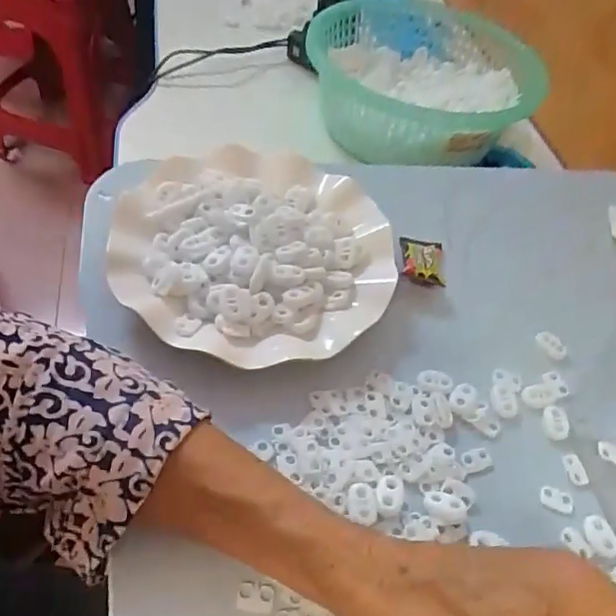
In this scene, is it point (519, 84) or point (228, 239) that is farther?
point (519, 84)

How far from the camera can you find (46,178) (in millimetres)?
1712

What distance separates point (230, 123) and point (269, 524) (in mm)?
615

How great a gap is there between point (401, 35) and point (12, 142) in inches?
53.75

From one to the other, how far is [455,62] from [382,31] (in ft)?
0.305

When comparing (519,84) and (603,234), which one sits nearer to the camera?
(603,234)

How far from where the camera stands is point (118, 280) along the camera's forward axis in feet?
1.122

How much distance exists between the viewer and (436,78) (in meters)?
0.684

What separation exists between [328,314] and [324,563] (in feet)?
0.560

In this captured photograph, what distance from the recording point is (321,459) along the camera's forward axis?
30.7 centimetres

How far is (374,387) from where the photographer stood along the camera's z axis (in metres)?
0.344

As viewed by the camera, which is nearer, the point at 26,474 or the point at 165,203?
the point at 26,474

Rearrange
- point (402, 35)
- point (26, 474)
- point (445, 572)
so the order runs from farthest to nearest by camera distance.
1. point (402, 35)
2. point (26, 474)
3. point (445, 572)

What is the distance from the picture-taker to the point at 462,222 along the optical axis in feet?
1.514

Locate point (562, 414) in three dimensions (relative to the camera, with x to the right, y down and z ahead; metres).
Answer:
(0.158, 0.066, 0.355)

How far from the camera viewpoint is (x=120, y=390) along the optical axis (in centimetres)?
26.0

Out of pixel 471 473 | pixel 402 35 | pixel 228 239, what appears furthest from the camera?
pixel 402 35

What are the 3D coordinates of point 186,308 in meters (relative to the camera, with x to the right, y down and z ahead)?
(-0.074, 0.001, 0.339)

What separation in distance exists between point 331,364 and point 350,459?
2.21 inches

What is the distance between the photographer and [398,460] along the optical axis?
316 millimetres

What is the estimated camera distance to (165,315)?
332 mm

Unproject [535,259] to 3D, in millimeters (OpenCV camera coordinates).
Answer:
(177, -38, 450)

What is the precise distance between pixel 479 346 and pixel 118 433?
0.242 metres
